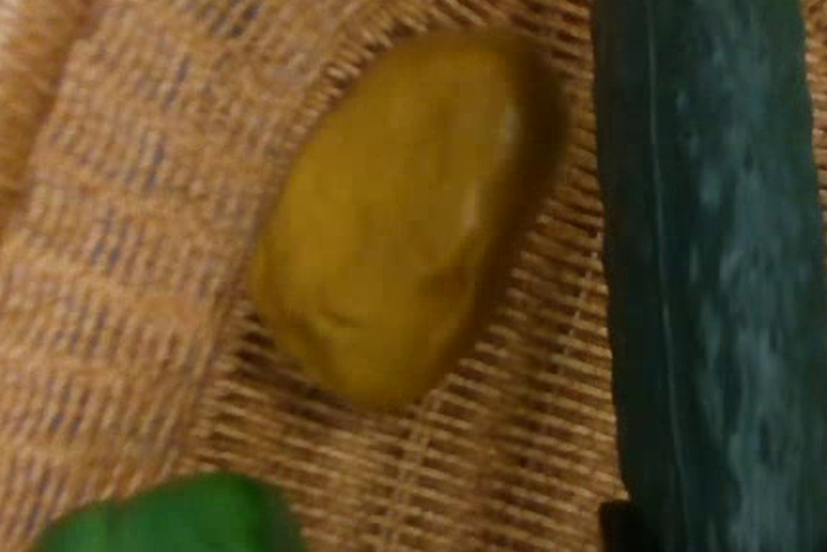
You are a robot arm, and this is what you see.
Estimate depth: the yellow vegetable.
~261 mm
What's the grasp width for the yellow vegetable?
~55 mm
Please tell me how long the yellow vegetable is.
~92 mm
